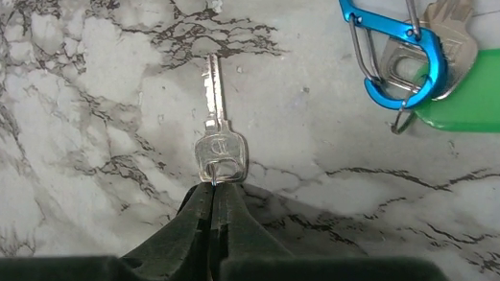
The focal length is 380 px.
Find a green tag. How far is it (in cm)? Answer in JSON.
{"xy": [495, 99], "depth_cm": 9.8}
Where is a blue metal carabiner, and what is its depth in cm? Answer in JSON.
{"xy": [418, 35], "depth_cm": 10.3}
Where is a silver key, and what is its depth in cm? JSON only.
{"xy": [220, 151], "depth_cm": 15.4}
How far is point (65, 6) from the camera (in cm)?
21.7
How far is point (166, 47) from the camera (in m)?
0.171
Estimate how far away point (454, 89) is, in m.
0.103
